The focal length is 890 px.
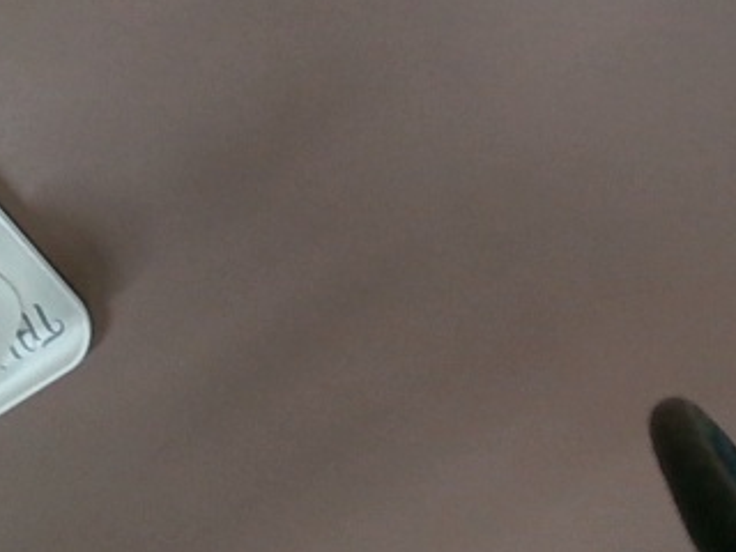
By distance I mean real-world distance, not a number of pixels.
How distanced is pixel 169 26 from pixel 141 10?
1.6 centimetres

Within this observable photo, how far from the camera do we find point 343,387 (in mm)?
565

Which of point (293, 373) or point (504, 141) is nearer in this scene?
point (504, 141)

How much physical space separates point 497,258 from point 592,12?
0.493 feet

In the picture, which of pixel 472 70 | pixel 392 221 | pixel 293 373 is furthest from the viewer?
pixel 293 373

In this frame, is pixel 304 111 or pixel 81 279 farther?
pixel 81 279

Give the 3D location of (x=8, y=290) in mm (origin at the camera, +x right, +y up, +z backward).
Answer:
(-211, -8, -532)

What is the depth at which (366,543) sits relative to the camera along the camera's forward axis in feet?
2.02

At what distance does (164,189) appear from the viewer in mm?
512

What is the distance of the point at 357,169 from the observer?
50.6cm

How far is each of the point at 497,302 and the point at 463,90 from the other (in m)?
0.13

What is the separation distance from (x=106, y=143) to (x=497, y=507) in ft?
1.13

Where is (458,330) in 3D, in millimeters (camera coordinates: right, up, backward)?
(56, -33, -548)

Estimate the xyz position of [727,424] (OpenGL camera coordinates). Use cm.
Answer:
(23.6, -9.7, -57.4)

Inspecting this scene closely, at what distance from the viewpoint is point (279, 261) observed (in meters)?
0.53

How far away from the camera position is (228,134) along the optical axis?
1.635 ft

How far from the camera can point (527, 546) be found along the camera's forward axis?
2.026 ft

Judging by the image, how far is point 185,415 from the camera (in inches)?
22.59

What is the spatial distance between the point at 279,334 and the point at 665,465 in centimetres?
43.9

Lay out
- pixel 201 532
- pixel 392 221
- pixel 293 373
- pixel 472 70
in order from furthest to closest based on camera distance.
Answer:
1. pixel 201 532
2. pixel 293 373
3. pixel 392 221
4. pixel 472 70

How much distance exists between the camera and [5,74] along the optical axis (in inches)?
19.11

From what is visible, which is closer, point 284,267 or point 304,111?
point 304,111

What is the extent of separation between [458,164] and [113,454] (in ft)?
0.96
